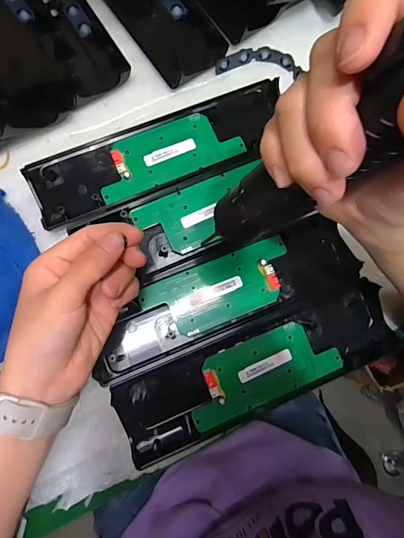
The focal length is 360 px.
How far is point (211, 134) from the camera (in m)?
0.32
